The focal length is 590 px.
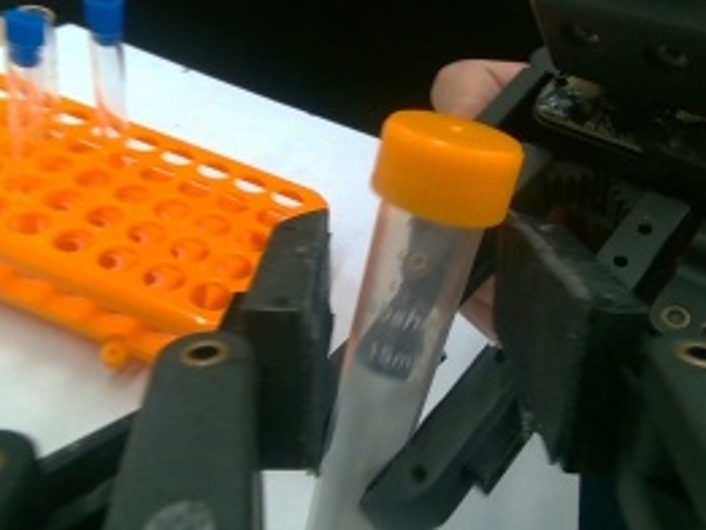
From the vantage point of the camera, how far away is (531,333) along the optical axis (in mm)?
87

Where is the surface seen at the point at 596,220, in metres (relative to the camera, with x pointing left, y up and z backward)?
(-0.060, 0.011, -0.144)

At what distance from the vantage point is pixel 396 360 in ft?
0.314

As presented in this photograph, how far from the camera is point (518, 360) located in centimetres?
9.7

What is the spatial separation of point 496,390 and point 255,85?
1.167 meters

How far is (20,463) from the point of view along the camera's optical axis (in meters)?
0.058

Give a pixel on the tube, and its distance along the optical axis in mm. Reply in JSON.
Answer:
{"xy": [396, 344], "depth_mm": 94}

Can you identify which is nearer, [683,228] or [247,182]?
[683,228]

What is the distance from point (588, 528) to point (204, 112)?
0.389 metres

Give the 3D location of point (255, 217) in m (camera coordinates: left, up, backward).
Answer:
(0.050, 0.024, -0.302)

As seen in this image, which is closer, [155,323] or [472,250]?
[472,250]

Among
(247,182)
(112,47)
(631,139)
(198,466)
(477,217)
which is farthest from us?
(247,182)

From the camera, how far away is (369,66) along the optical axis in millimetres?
1059

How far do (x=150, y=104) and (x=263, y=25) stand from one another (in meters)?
0.736

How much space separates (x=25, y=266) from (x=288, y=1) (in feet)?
3.134

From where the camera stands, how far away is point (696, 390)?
0.062 meters

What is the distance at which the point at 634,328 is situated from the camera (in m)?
0.071

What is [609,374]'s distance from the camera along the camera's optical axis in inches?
2.88
